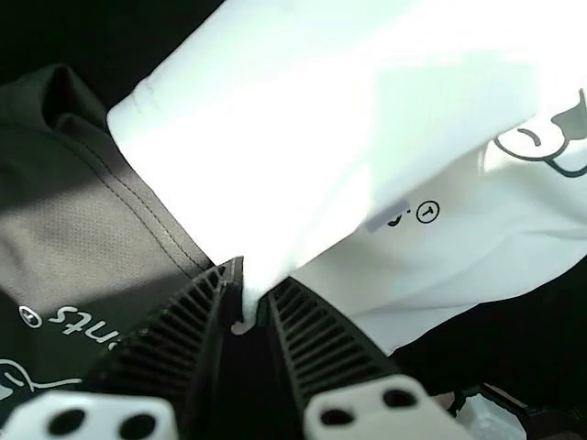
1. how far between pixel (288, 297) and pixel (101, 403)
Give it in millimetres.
51mm.
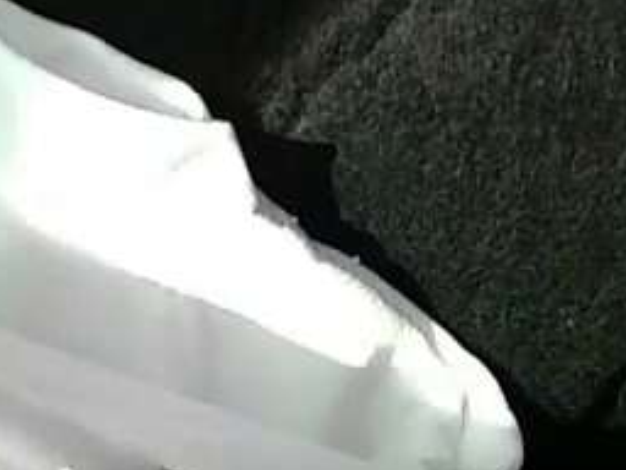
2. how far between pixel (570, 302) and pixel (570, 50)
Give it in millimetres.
37mm.
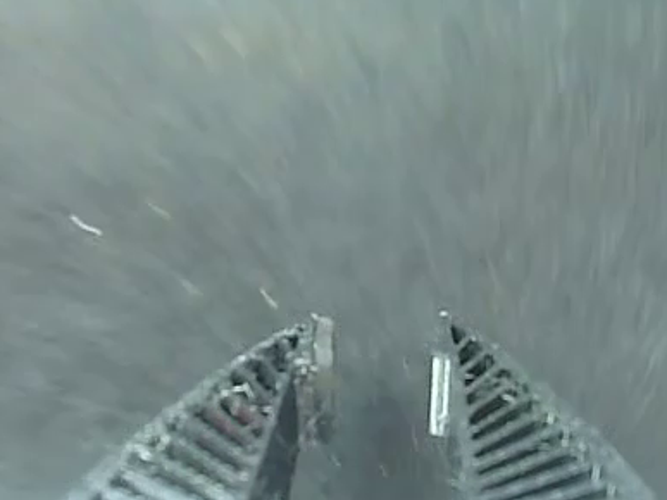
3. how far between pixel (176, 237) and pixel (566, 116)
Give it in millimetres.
78mm.
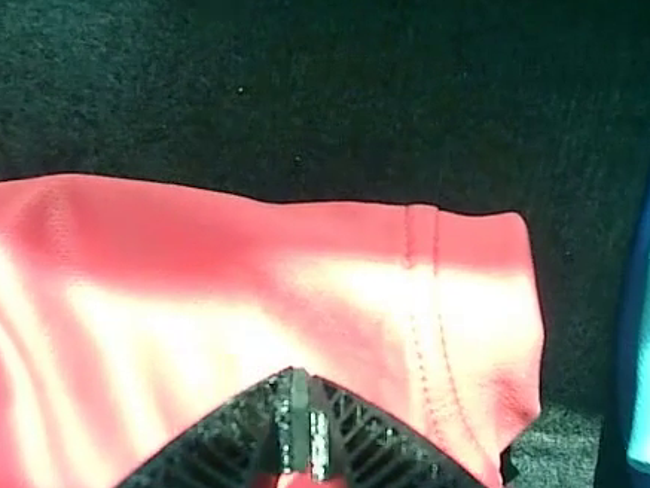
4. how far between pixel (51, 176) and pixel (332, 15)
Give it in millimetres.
91mm.
